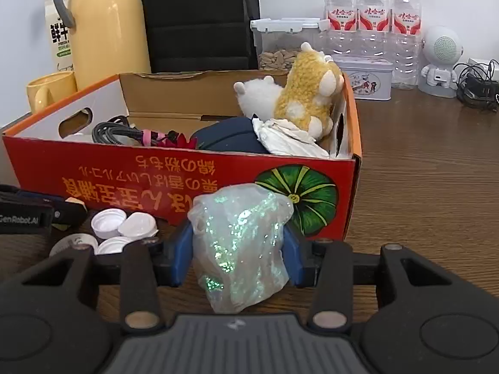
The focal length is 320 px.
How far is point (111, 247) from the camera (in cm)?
20.4
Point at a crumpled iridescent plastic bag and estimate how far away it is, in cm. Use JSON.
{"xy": [241, 253], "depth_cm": 11.9}
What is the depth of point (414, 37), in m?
0.50
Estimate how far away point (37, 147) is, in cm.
24.6
